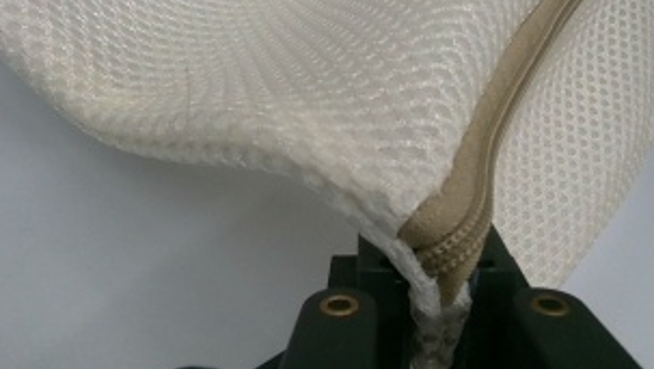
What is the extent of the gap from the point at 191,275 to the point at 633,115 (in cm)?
15.6

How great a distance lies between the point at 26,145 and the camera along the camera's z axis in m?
0.138

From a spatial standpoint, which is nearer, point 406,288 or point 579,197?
point 406,288

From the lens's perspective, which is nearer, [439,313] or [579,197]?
[439,313]

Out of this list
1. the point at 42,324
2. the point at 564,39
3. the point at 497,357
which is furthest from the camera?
the point at 564,39

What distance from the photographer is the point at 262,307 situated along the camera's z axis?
0.418ft

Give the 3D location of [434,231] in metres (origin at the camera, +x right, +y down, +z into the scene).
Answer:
(0.018, 0.008, 0.078)

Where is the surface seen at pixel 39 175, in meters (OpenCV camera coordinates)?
(-0.077, -0.002, 0.134)

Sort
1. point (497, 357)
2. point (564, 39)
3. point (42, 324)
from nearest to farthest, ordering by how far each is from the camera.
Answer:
1. point (497, 357)
2. point (42, 324)
3. point (564, 39)

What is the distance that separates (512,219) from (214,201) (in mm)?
86

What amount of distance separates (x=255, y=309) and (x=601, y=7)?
15.5 centimetres

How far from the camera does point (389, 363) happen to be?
0.260ft

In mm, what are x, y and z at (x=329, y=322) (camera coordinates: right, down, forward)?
(0, 20, 67)

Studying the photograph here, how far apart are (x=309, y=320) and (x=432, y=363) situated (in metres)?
0.032

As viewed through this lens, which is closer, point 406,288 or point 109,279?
point 406,288

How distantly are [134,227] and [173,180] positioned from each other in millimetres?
18

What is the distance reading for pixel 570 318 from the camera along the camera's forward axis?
63 mm

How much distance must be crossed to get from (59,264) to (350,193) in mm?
84

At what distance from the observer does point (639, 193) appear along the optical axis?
0.178 metres

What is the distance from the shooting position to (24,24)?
10.6 cm

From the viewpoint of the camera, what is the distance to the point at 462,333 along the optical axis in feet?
0.258

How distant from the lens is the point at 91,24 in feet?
0.388

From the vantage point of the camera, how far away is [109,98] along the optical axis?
10.9 cm
